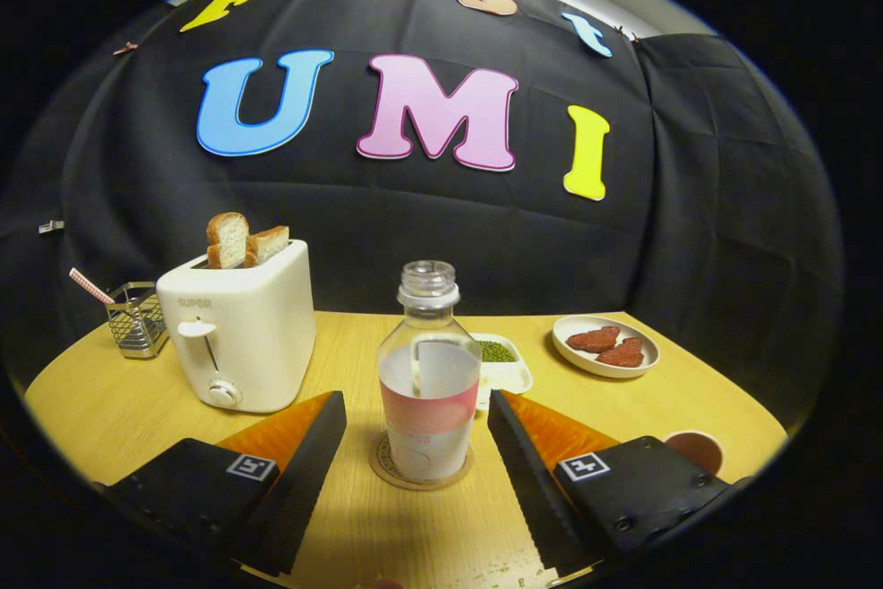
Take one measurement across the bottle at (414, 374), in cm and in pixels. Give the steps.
Real size ≈ 5.2 cm
Edges: (378, 373), (480, 376)
Size in the image = √((480 − 378)² + (376 − 373)²) = 102 px
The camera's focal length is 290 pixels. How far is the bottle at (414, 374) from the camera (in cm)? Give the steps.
Distance from the camera = focal length × real size ÷ size in the image = 290 × 5.2 ÷ 102 = 14.8 cm
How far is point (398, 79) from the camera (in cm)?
47.4
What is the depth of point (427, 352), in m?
0.136
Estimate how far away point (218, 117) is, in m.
0.405
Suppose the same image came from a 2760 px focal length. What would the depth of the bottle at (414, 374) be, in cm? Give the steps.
Distance from the camera = focal length × real size ÷ size in the image = 2760 × 5.2 ÷ 102 = 140.7 cm
